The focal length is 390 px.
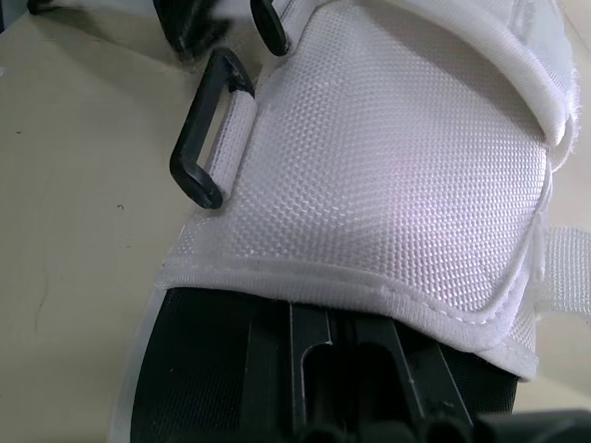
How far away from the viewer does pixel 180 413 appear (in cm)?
6.9

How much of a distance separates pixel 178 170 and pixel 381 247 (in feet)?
0.129

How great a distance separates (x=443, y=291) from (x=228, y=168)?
46 millimetres

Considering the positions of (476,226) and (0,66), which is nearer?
(476,226)

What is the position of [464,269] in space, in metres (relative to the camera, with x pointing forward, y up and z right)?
(0.074, -0.009, 0.032)

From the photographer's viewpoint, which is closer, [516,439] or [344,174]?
[516,439]

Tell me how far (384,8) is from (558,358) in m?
0.113

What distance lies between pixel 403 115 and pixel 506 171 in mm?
27

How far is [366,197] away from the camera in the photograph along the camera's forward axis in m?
0.071

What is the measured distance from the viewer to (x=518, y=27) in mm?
89

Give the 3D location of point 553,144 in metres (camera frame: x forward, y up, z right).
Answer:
(0.095, 0.019, 0.064)

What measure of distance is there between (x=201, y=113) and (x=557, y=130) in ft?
0.273

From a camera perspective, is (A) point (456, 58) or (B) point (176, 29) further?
(B) point (176, 29)

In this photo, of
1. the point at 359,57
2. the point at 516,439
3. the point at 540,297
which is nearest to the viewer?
the point at 516,439

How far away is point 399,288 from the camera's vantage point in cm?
6.5

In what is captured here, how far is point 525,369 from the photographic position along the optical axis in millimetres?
90

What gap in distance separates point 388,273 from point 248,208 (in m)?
0.028

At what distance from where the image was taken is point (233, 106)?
0.270 ft

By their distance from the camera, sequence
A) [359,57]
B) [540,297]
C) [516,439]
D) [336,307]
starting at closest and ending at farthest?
[516,439], [336,307], [359,57], [540,297]

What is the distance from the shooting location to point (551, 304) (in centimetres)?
12.4

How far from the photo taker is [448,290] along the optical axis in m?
0.070

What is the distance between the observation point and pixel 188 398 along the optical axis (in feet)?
0.227

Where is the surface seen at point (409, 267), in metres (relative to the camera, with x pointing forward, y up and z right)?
(0.068, -0.008, 0.020)
